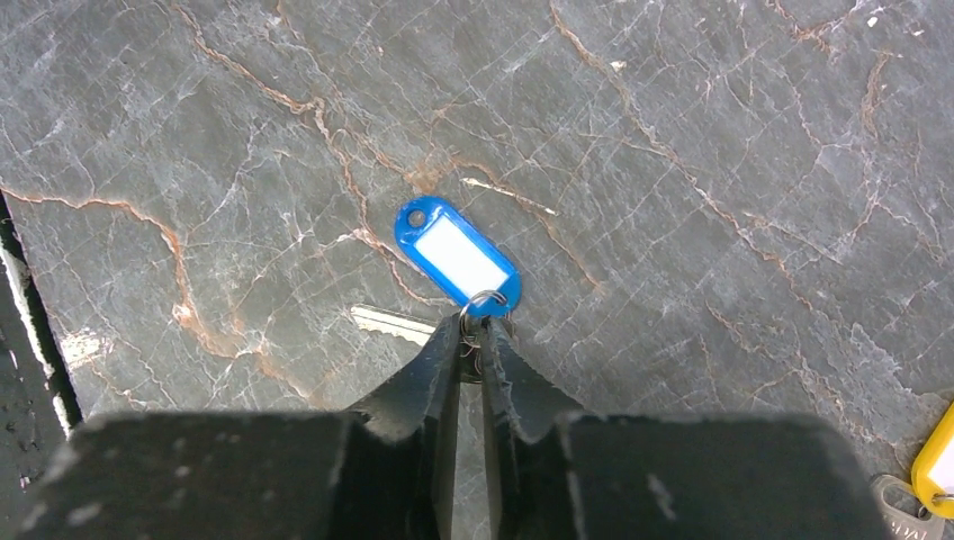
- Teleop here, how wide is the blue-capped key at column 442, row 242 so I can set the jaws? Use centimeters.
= 2.1
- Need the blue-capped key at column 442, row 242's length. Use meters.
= 0.048
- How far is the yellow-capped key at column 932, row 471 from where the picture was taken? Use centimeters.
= 15.0
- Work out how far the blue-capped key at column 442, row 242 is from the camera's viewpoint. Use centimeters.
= 15.8
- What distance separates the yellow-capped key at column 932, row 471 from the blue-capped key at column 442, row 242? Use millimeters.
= 168
